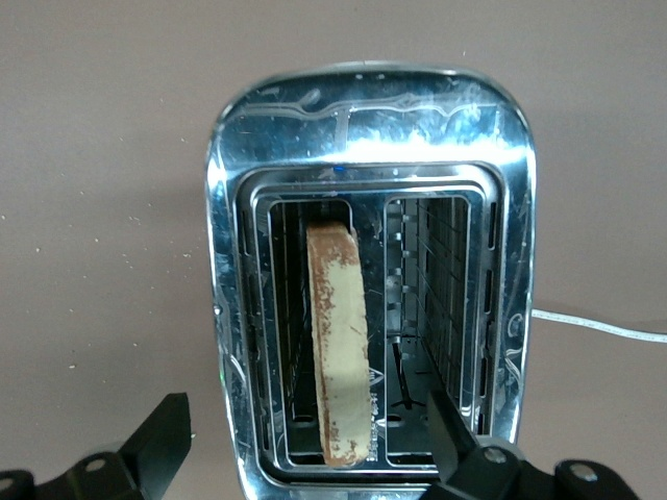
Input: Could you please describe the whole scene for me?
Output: A shiny metal toaster with two slots is seen from above on a plain grey-brown surface, with a slice of bread standing in the left slot and the right slot empty. A pale cord runs off to the right, and small specks are scattered on the surface to the left. Two black gripper fingers reach in from the bottom of the view.
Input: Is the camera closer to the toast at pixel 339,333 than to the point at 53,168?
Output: yep
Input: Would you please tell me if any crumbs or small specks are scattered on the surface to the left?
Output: Yes, small pale specks are scattered on the surface to the left.
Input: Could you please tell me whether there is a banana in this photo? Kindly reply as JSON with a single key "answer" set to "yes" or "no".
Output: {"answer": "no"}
